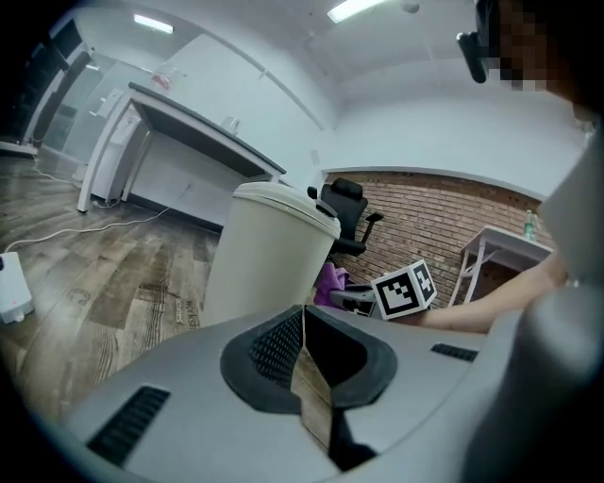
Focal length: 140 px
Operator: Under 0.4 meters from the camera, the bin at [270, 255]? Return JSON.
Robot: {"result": true}
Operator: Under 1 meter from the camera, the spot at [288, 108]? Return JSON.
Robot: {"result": false}
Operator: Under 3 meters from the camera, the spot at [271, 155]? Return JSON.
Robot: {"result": true}
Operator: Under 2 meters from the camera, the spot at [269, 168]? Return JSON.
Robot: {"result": true}
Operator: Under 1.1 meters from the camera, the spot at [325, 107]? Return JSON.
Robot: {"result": false}
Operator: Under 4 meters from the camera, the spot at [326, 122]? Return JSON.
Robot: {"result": true}
